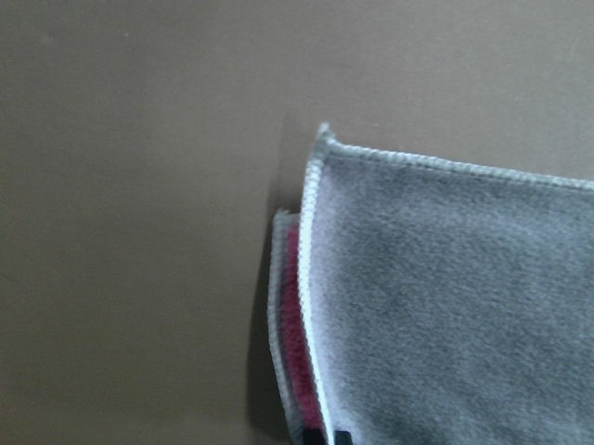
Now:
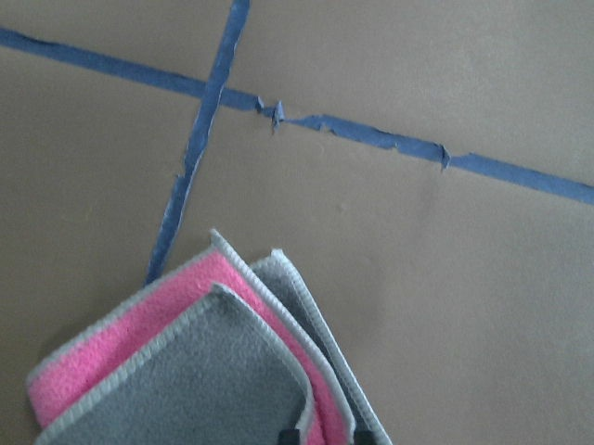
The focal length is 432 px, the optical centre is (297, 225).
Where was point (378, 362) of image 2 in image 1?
out of view
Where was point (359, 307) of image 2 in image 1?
out of view
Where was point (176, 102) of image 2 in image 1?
out of view
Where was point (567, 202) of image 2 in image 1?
out of view
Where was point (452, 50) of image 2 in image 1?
out of view
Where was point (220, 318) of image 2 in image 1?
out of view
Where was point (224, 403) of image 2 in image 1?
out of view
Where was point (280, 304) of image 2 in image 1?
out of view
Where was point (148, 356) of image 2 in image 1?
out of view
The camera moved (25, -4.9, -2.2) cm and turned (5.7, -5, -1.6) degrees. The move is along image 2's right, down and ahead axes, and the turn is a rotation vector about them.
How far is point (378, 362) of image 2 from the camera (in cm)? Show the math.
Same point in image 1: out of view, so can't triangulate
Depth by eye ~ 20.8 cm
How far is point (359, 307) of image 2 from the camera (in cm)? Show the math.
Same point in image 1: out of view, so can't triangulate
Depth by eye ~ 21.3 cm
